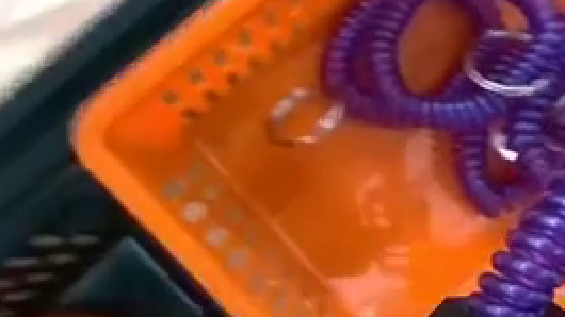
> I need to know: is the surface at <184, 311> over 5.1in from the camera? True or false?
true
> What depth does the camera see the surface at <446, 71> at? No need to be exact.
20cm
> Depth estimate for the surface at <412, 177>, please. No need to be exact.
20cm
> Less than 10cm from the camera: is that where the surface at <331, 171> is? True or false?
false
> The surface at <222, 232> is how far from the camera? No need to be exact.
16cm
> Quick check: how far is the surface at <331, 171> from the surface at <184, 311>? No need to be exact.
6cm
